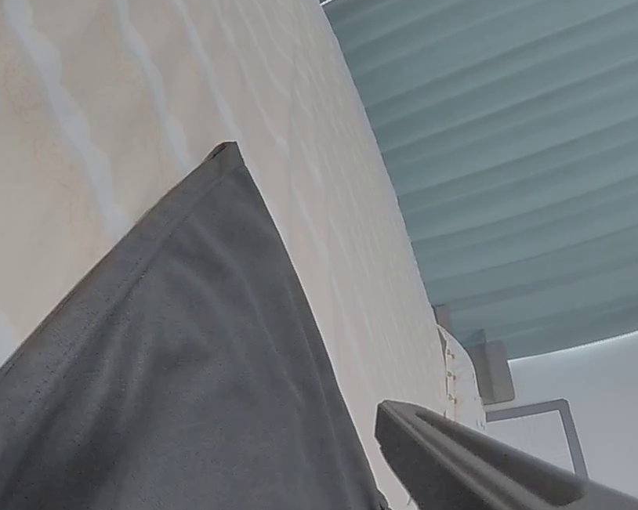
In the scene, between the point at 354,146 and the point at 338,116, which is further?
the point at 354,146

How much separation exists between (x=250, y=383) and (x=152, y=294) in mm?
84

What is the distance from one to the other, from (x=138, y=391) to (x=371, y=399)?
370 millimetres

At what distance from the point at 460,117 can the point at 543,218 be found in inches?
20.66

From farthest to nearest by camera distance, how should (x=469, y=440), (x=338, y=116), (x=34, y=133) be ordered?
(x=338, y=116) → (x=34, y=133) → (x=469, y=440)

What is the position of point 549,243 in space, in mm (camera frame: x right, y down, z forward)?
(940, -31, 1644)

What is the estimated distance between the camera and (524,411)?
160.6 centimetres

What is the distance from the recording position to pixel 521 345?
6.356 ft

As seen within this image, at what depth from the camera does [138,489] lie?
133mm

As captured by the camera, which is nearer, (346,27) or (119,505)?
(119,505)

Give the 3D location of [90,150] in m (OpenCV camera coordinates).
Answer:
(-0.090, -0.042, 0.142)

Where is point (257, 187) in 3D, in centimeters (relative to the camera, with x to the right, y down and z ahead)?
(-4.3, -4.9, 29.2)

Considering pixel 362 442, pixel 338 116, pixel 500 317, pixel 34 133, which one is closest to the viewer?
pixel 34 133

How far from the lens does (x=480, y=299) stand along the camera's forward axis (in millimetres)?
1836

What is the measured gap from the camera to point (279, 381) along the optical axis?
251 mm

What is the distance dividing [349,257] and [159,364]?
36.2 centimetres

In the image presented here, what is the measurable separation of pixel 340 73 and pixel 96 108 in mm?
867

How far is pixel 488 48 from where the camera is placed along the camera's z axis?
4.374 ft

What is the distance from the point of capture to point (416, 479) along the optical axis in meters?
0.09

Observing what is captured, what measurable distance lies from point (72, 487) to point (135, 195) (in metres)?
0.12

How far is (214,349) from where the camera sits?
196 millimetres

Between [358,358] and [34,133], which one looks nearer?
[34,133]

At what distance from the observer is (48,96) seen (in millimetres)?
124
